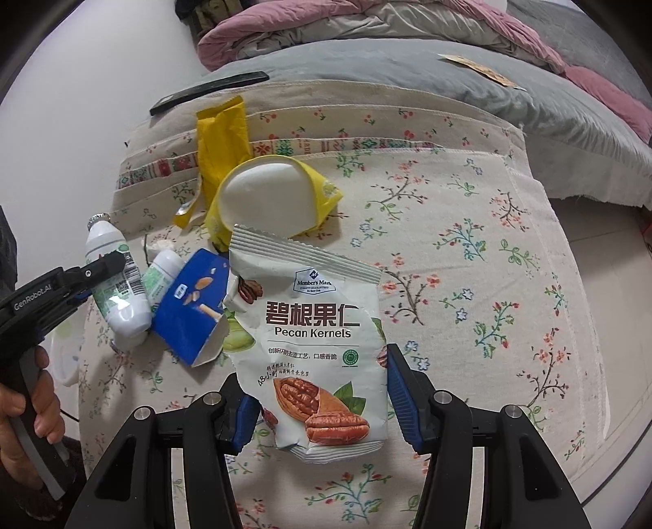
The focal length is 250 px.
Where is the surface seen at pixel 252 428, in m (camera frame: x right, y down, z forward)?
(-0.028, 0.052, 0.079)

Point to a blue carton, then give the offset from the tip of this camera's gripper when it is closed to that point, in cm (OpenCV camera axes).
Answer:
(190,309), offset (-11.2, -1.8, 5.2)

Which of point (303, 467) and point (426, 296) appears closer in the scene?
point (303, 467)

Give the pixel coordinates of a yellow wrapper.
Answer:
(222, 143)

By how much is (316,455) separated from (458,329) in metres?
0.13

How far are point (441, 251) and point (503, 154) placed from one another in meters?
0.19

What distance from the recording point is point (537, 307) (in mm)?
155

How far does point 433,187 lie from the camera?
229mm

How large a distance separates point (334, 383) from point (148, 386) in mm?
196

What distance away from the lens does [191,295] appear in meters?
0.19

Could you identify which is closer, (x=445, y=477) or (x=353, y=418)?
(x=445, y=477)

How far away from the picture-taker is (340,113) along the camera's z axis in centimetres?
22.2

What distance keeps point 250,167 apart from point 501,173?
0.867 ft

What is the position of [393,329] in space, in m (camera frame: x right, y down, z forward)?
(0.047, 0.031, 0.172)

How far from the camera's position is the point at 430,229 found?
0.21 metres

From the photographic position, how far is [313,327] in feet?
0.33

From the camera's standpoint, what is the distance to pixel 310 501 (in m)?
0.12

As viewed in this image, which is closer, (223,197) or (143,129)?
(223,197)

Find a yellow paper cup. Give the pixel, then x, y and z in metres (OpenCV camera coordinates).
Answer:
(269, 195), at (-0.044, -0.070, 0.181)

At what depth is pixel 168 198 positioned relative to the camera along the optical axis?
252 millimetres
